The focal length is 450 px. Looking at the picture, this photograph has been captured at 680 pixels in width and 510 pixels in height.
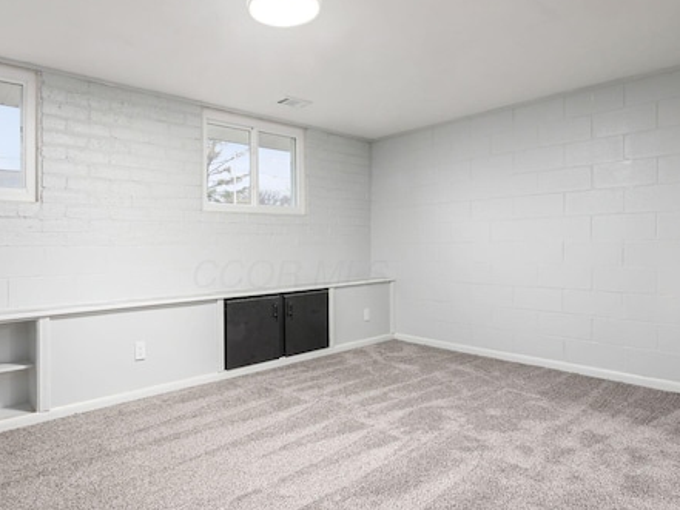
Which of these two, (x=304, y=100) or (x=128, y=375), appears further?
(x=304, y=100)

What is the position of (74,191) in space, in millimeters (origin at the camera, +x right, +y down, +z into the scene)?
(-2122, -503, 3427)

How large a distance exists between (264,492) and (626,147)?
4.00 m

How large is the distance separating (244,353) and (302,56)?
258 cm

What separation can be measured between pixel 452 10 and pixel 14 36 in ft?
8.99

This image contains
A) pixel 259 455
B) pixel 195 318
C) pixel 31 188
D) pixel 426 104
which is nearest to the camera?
pixel 259 455

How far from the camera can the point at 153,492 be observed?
6.87ft

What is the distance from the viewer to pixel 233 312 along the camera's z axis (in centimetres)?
409

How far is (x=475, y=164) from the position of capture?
513 cm

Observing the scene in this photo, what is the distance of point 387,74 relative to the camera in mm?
3816

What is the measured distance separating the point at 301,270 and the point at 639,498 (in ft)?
12.0

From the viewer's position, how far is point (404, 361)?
15.5 feet

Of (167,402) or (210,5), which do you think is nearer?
(210,5)

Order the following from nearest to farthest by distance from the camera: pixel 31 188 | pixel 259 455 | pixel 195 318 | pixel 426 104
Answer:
pixel 259 455, pixel 31 188, pixel 195 318, pixel 426 104

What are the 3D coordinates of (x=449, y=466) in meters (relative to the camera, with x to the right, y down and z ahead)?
(0.57, 1.14, 2.48)

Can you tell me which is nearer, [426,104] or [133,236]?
[133,236]

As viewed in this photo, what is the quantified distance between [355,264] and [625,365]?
2966 mm

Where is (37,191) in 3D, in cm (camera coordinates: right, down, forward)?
(-231, -48, 325)

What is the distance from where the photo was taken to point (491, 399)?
3592 millimetres

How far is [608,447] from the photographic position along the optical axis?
2792 millimetres

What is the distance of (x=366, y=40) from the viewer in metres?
3.15

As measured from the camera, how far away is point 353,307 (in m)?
5.36

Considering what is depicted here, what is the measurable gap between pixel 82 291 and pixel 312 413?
2063 millimetres
